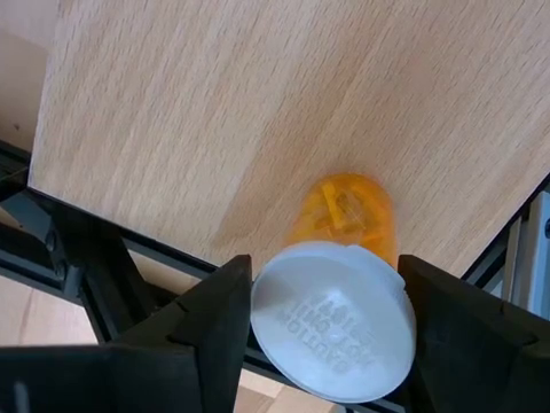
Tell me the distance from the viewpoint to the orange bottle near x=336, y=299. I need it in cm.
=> Around 8.8 cm.
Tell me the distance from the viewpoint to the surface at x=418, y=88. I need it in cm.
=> Around 13.8 cm.
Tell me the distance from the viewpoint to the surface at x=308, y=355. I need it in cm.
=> Around 9.7 cm.
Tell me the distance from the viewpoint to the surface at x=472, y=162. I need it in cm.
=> Around 14.8 cm.
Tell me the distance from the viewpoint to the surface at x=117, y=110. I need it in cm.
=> Around 15.2 cm.
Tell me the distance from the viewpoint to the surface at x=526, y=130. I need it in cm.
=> Around 14.1 cm.
